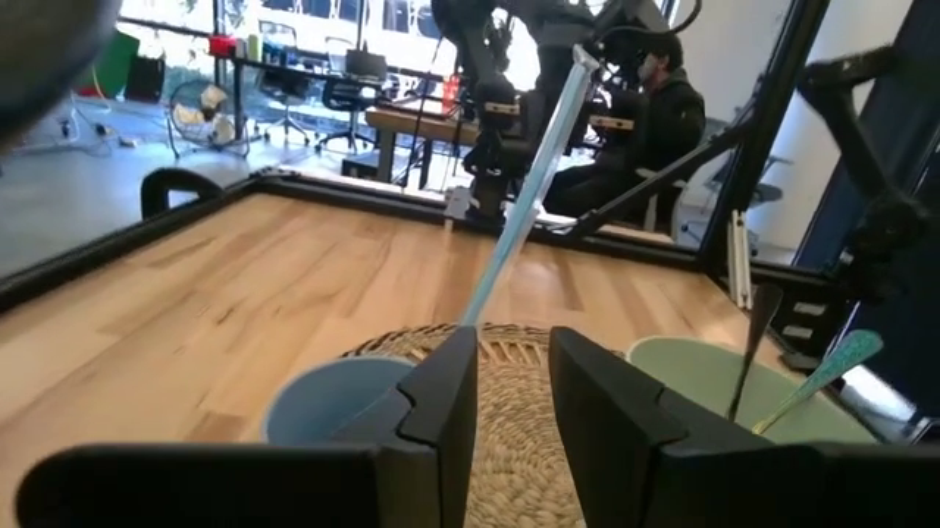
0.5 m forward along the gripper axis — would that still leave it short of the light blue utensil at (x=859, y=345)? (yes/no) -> No
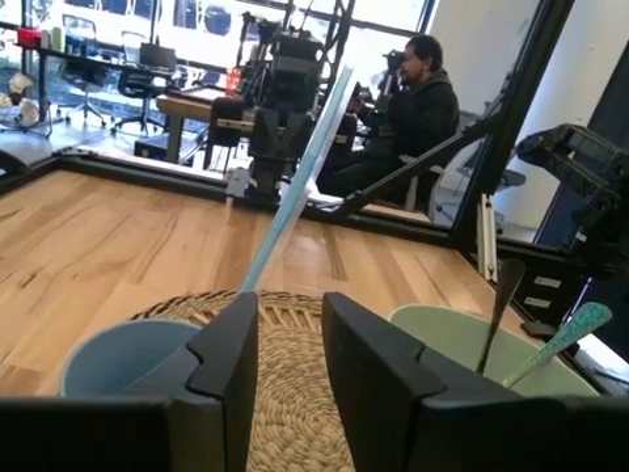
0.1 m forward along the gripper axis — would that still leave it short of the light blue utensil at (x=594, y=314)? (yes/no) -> Yes
